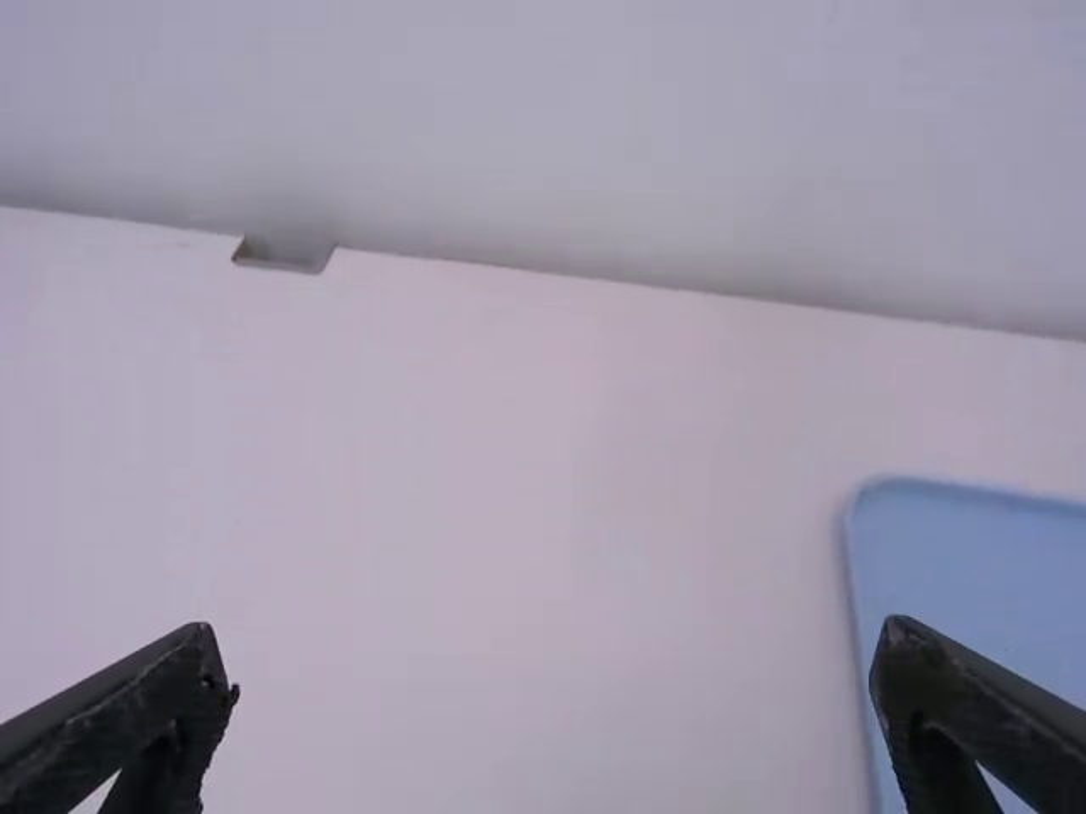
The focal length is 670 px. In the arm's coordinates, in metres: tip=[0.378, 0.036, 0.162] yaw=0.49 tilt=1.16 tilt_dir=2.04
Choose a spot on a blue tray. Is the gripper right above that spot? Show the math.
Blue tray: pixel (985, 562)
Where the gripper would land: below the image
Gap right in the image ≈ 0.222 m
Gap up in the image ≈ 0.121 m
Image right, in the arm's axes = (cos(yaw), sin(yaw)) = (cos(0.49), sin(0.49)) = (0.882, 0.471)
Image up, in the arm's axes = (-sin(yaw), cos(yaw)) = (-0.471, 0.882)
Move = gap right × image right + gap up × image up = 0.222 × (0.882, 0.471) + 0.121 × (-0.471, 0.882) = (0.139, 0.211) m
Target = tip + move = (0.378, 0.036) + (0.139, 0.211) = (0.517, 0.247) m
Length of the move = √(0.139² + 0.211²) = 0.253 m
Lined up (within 0.02 m)? 0.253 ≥ 0.02, so no
